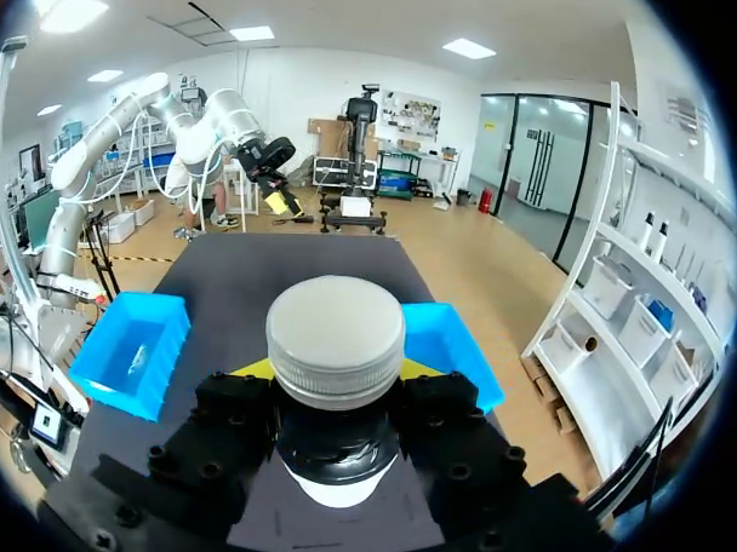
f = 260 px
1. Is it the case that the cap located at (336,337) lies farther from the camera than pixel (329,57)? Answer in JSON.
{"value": false}
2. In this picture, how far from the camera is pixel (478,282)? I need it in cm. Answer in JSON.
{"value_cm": 218.2}
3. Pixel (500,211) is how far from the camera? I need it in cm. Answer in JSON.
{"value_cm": 385.0}
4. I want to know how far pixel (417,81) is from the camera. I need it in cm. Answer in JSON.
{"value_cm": 343.9}
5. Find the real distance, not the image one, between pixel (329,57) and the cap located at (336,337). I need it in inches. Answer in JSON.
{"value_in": 182.3}
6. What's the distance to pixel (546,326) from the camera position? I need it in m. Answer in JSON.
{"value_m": 1.269}
